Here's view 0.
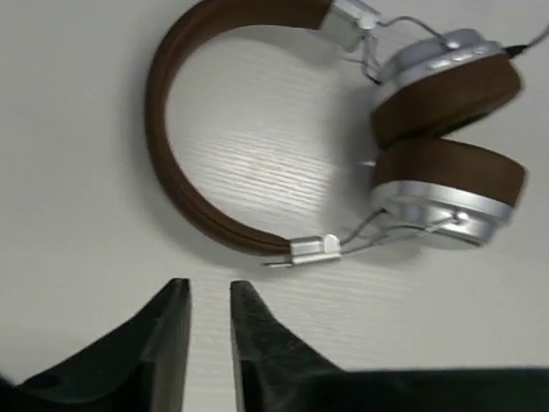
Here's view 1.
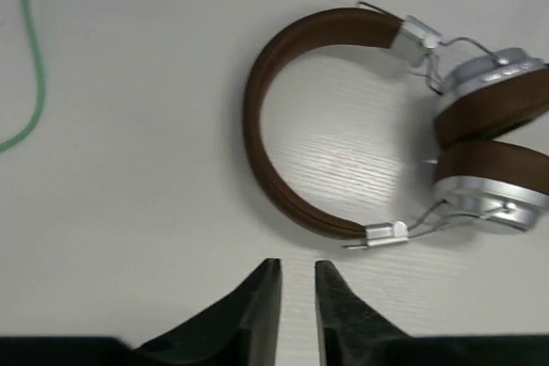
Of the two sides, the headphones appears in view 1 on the right.
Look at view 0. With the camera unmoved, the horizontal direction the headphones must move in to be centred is left.
